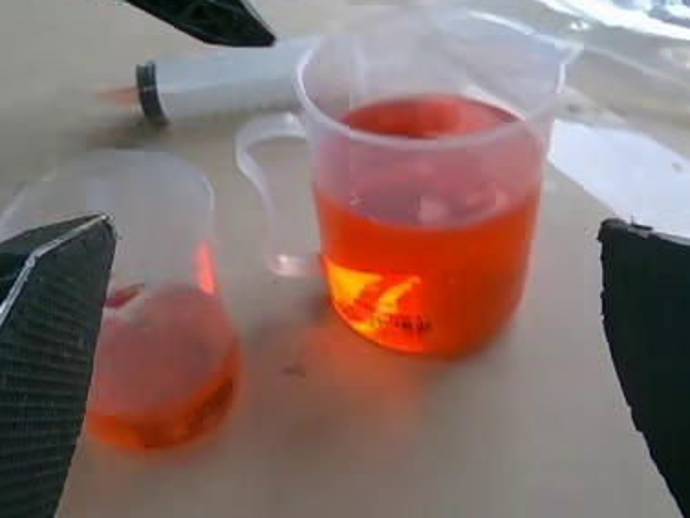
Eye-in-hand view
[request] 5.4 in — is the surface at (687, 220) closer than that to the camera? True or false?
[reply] False.
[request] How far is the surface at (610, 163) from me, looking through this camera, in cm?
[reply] 36.1 cm.
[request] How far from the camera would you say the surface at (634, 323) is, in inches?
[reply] 3.7 in.
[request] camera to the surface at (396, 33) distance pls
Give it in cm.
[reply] 27.8 cm.
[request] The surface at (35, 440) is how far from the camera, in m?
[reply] 0.073 m.
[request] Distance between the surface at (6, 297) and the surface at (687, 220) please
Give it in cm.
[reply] 31.7 cm.
